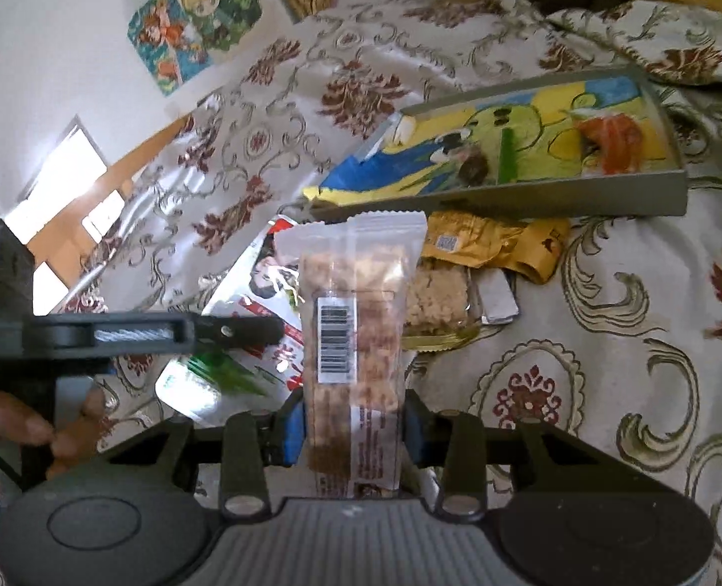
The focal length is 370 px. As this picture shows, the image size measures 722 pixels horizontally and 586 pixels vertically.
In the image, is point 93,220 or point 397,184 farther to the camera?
point 93,220

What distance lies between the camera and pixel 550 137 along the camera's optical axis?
12.60 inches

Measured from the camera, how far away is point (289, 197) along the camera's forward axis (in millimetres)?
471

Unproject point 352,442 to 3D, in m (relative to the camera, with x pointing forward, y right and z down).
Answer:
(0.114, -0.003, 0.049)

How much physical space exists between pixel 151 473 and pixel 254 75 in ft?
2.848

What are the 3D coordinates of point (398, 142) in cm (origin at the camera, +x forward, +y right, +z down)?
(48.2, 5.2, -21.0)

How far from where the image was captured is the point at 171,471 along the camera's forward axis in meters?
0.061

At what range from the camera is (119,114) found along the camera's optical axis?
1145mm

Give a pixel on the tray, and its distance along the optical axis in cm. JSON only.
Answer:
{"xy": [598, 189], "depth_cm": 20.5}

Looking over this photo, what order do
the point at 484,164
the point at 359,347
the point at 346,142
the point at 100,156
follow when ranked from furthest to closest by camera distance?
1. the point at 100,156
2. the point at 346,142
3. the point at 484,164
4. the point at 359,347

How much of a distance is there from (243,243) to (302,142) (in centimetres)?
23.6

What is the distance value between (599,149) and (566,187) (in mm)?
84

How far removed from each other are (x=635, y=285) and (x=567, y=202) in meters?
0.080

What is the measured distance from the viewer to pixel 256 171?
1.899 ft

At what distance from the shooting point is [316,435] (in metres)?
0.114

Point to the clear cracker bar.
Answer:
[354,321]

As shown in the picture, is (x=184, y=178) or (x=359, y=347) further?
(x=184, y=178)

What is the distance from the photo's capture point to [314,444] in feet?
0.373

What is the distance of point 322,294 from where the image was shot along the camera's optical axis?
4.68 inches
